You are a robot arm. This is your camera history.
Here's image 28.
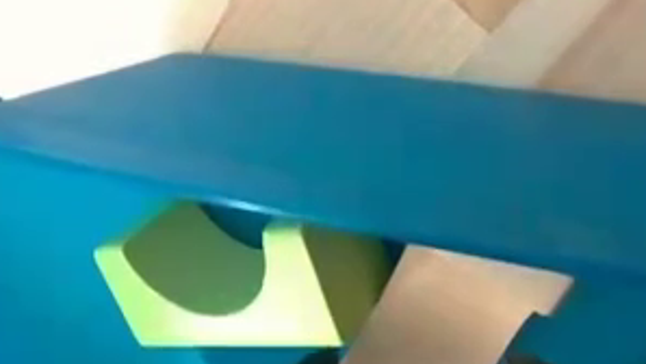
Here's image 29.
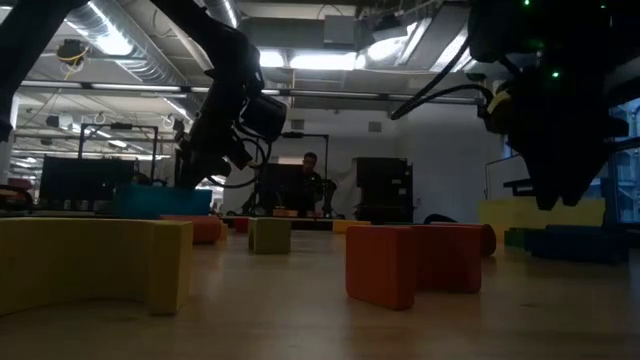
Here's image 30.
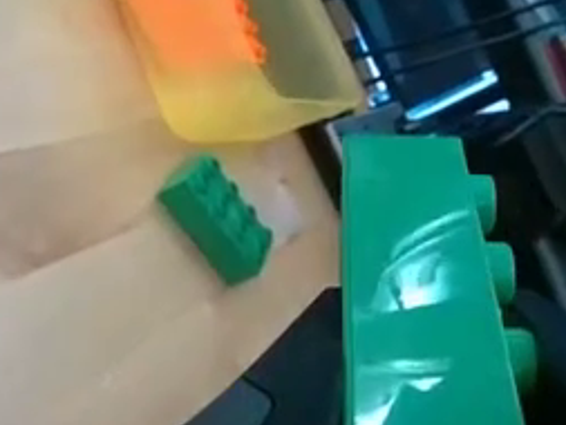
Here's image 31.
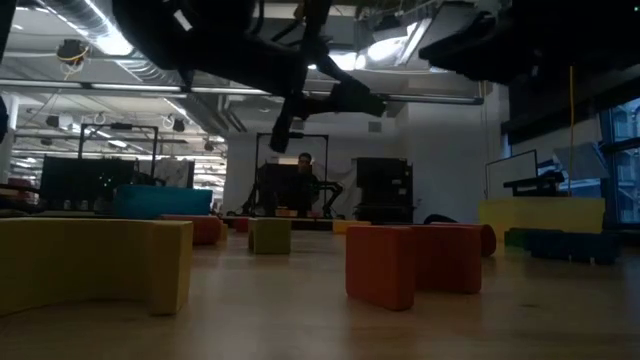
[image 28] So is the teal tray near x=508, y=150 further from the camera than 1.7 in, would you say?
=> Yep.
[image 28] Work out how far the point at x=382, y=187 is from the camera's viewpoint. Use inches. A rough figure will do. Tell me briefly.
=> 4 in, roughly.
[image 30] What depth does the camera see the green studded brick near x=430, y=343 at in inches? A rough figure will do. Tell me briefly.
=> Around 3 in.
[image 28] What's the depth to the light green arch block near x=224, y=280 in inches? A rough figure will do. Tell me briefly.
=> Estimated at 6 in.
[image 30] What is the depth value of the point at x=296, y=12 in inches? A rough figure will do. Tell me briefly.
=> 19 in from the camera.
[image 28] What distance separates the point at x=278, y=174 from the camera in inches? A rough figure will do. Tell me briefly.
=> I'd say 4 in.
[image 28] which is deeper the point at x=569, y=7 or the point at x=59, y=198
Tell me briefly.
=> The farther one is the point at x=59, y=198.
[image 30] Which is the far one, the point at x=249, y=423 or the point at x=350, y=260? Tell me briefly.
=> The point at x=350, y=260, I'd say.
